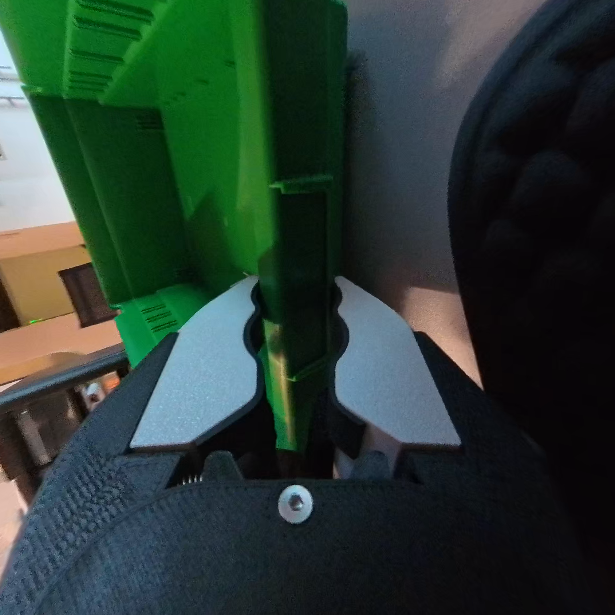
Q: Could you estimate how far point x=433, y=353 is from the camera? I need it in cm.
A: About 8.7 cm.
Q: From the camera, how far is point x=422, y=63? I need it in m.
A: About 0.095 m.
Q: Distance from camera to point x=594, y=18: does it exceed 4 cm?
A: Yep.
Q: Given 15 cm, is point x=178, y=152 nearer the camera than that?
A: Nope.
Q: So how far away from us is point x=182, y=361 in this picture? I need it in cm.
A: About 8.2 cm.
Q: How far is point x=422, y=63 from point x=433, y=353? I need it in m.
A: About 0.092 m.
